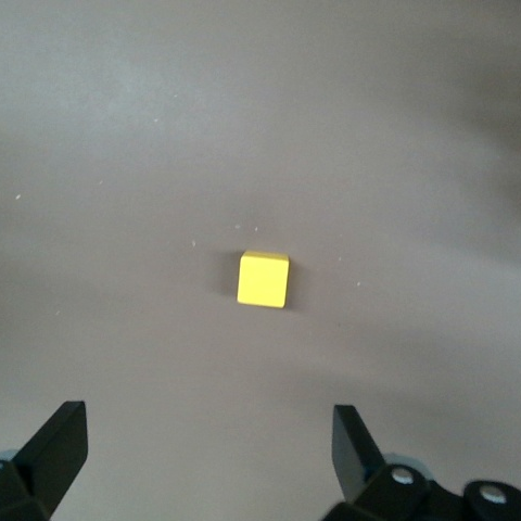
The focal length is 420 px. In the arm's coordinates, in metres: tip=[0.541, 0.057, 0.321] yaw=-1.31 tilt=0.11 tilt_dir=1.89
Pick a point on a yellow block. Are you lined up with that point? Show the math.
Yellow block: pixel (264, 270)
Going straight down, the gripper lands at: (257, 286)
Error right in the picture ≈ 0.007 m
Error up in the picture ≈ 0.016 m
Picture right, in the arm's axes = (cos(yaw), sin(yaw)) = (cos(-1.31), sin(-1.31)) = (0.258, -0.966)
Picture up, in the arm's axes = (-sin(yaw), cos(yaw)) = (0.966, 0.258)
Move = error right × picture right + error up × picture up = 0.007 × (0.258, -0.966) + 0.016 × (0.966, 0.258) = (0.017, -0.003) m
Goal = tip + move = (0.541, 0.057) + (0.017, -0.003) = (0.558, 0.054) m
Distance to move = √(0.017² + (-0.003)²) = 0.017 m
Lined up (within 0.02 m)? 0.017 < 0.02, so yes
